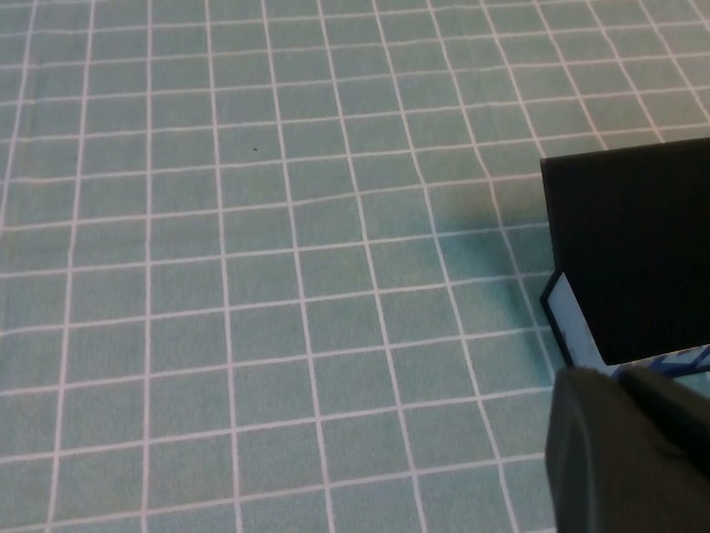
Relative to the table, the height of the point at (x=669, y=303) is 1.5in.
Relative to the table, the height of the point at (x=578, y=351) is 0.7in.
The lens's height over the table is 14.5in.
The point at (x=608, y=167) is 3.2in above the table.
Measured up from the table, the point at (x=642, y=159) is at 3.3in.
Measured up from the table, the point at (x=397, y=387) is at 0.0in.
